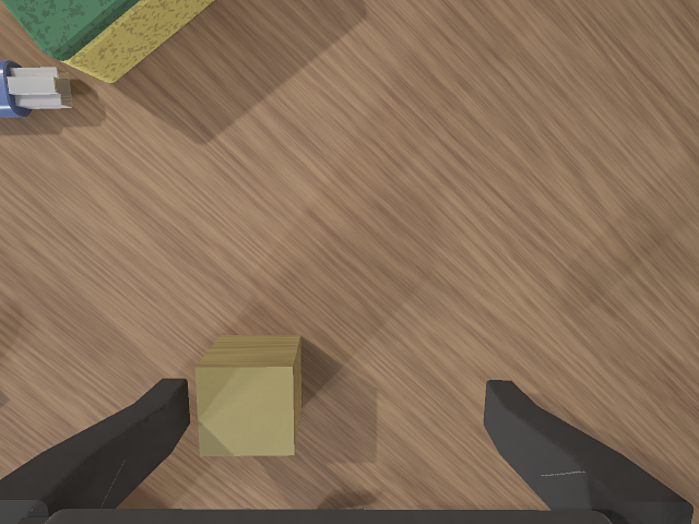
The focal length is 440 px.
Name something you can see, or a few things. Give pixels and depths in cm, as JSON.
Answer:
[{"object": "block", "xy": [249, 395], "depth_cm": 14.1}]

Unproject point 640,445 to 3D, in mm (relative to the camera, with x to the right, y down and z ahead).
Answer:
(120, 76, 182)

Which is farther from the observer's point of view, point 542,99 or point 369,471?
point 369,471

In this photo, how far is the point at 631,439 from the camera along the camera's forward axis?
181mm

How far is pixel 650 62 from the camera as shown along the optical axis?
157mm

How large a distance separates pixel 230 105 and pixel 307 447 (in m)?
0.134

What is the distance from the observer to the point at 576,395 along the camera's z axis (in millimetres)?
177

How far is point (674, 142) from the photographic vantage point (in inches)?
6.37

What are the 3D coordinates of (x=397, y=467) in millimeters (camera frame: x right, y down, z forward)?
(19, 84, 181)

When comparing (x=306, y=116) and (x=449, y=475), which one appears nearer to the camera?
(x=306, y=116)

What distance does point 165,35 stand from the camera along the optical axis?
0.481 ft

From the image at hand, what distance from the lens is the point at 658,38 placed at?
6.13 inches

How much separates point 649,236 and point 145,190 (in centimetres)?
18.8

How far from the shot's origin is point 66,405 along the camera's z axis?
17.2 centimetres

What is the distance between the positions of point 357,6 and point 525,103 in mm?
68

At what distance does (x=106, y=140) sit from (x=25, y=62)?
0.036 m

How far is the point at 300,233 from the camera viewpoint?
163 mm
